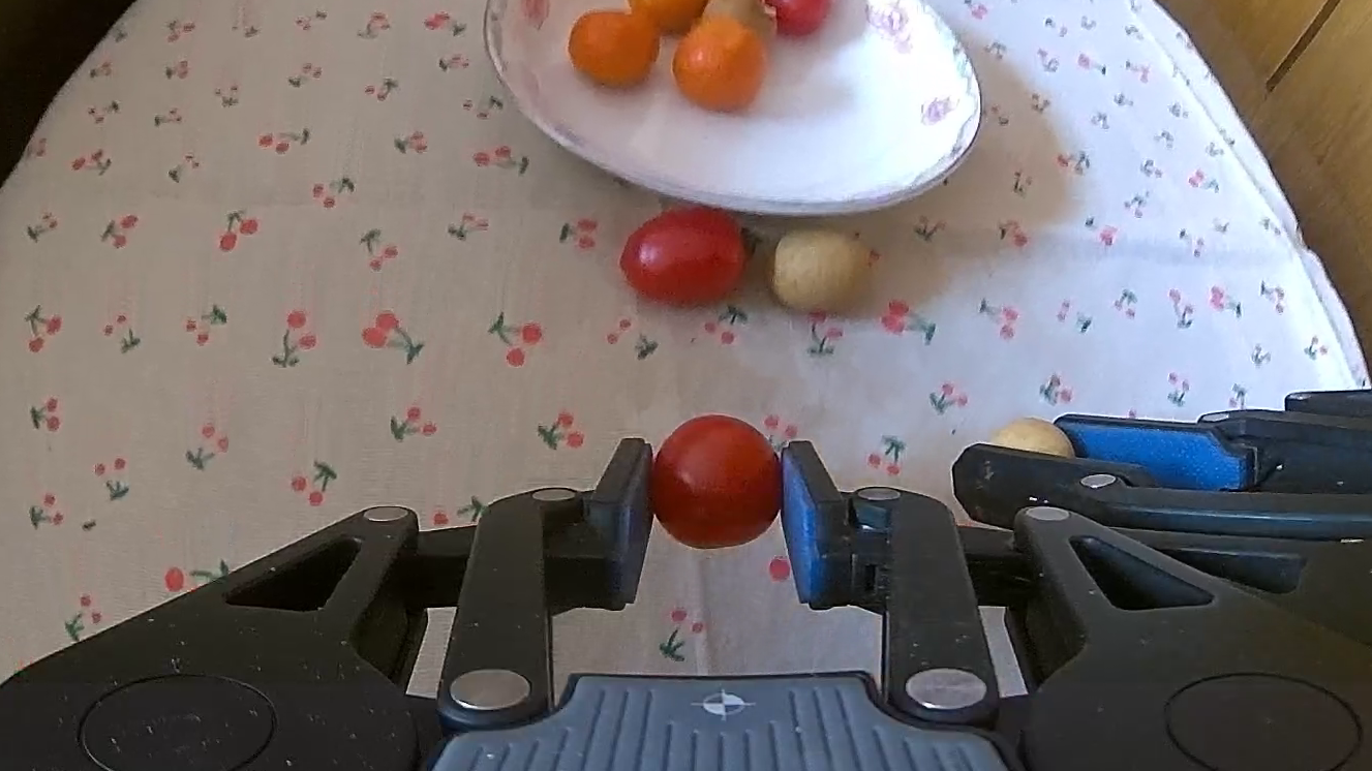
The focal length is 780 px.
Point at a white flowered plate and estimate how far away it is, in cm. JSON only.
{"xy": [865, 113], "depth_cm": 30.1}
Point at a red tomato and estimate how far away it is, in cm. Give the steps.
Position in the image: (715, 481)
Opposite edges: (710, 416), (719, 547)
Size in pixels = √((719 - 710)² + (547 - 416)²) = 131 px
True size ≈ 2.6 cm
Depth = focal length · true size / size in pixels = 780 · 2.6 / 131 = 15.5 cm
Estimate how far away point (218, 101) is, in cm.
24.7
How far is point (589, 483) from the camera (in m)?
0.200
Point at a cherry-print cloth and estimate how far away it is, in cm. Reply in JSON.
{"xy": [279, 276], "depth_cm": 21.2}
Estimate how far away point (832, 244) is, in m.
0.234
